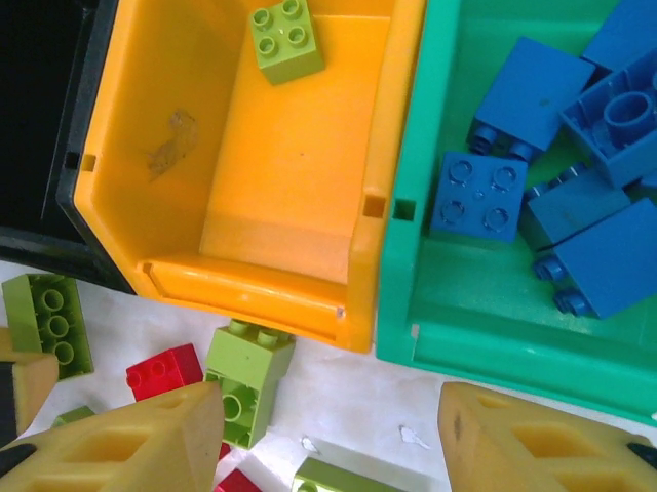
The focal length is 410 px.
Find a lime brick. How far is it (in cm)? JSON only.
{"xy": [246, 380], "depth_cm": 18.6}
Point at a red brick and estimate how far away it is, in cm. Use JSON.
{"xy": [164, 371], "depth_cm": 20.9}
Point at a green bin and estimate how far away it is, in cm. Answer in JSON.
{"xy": [431, 308], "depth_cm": 18.2}
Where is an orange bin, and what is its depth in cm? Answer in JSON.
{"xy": [246, 174], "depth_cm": 22.4}
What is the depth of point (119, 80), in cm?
15.7
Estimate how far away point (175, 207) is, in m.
0.202
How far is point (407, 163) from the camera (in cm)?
12.6
